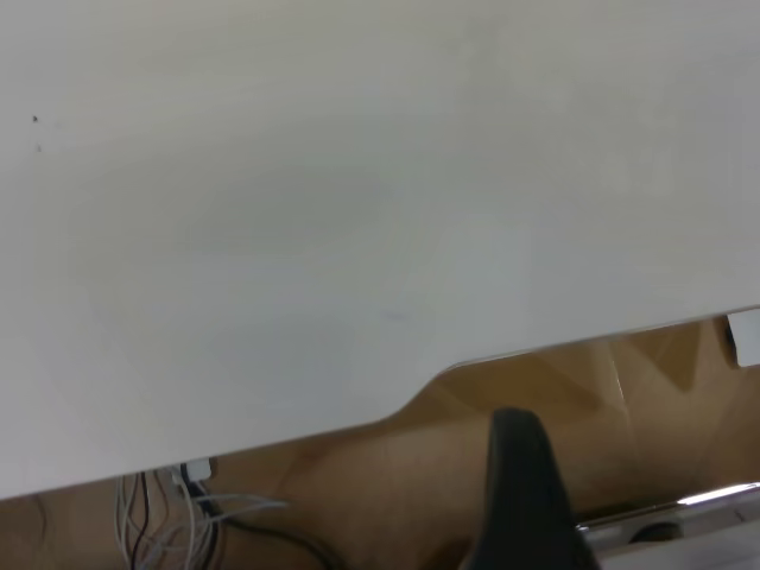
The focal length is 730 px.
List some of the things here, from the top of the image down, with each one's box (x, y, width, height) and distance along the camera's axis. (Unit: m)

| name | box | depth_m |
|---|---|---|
| black cable | [180, 463, 38, 107] | 1.420 |
| black cable | [180, 464, 166, 106] | 1.396 |

